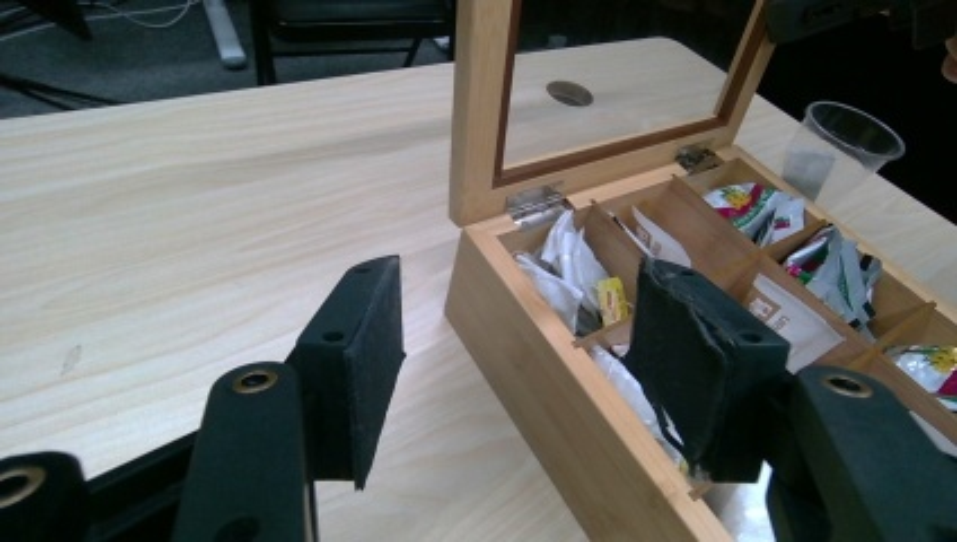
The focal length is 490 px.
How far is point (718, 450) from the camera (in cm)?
7.4
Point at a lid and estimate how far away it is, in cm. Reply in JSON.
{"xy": [624, 86], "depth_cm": 27.3}
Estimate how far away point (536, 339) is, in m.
0.216
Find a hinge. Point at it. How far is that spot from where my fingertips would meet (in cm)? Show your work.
Where the fingertips would meet: pixel (523, 298), depth ≈ 11.2 cm
Hinge: pixel (536, 206), depth ≈ 26.2 cm
Ahead = object depth − fingertip depth = 26.2 − 11.2 = 15.0 cm
Right of the fingertips ≈ 2.1 cm
Down from the fingertips ≈ -4.0 cm
Total distance = √(ahead² + right² + down²) = √(15.0² + 2.1² + (-4.0)²) = 15.7 cm
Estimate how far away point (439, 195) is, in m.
0.367
